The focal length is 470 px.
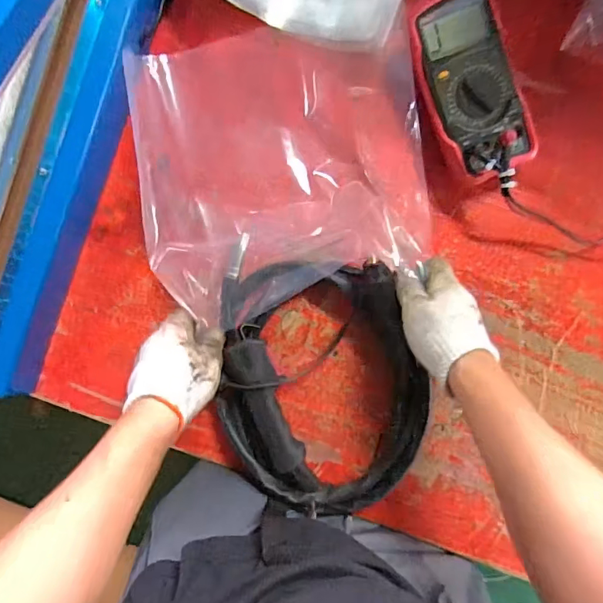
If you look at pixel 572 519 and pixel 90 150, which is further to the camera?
pixel 90 150

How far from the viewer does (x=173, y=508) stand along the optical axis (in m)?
0.498

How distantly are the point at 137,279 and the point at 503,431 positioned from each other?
41.6cm

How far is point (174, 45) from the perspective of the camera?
0.527 meters

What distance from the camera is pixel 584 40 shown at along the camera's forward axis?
50.2 cm

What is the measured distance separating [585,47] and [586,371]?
14.40 inches

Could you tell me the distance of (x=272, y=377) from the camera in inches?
20.71

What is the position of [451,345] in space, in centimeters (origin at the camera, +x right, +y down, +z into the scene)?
(13.7, 4.0, 43.0)

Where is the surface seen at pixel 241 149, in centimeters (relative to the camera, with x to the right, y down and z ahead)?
(-7.0, -17.8, 55.1)

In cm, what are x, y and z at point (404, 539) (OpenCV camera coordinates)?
(12.1, 27.8, 55.0)

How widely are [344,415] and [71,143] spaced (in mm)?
420

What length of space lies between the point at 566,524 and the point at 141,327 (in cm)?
45.7

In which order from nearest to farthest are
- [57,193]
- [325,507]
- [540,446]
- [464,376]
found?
[540,446] → [464,376] → [57,193] → [325,507]

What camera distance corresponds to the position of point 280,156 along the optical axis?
55.0cm

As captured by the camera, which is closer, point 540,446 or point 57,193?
point 540,446

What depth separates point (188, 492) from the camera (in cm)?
52.0

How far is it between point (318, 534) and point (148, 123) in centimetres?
46.9

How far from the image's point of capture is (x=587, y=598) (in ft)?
1.003

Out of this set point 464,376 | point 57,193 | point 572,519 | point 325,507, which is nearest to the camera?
point 572,519

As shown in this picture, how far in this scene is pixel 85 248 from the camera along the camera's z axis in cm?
54.4

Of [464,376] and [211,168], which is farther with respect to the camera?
[211,168]

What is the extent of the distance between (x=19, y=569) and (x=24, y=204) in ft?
1.052

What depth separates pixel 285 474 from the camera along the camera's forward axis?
527 mm
